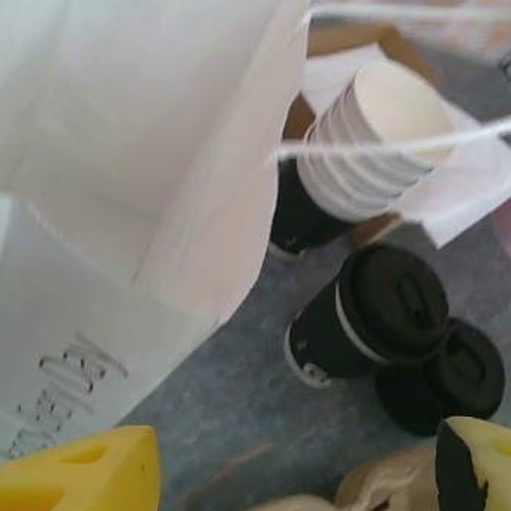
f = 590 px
Operator: Getting the cup to the white paper bag near (48, 137) means moving it which way on screen, right or left?
Robot: left
Operator: On screen, must the cup move down or up to reach the white paper bag near (48, 137)?
Robot: up
Operator: Along the gripper's pointing axis, does a displacement of 10 centimetres leave the fingertips short of the plane level with the cup?
Robot: Yes
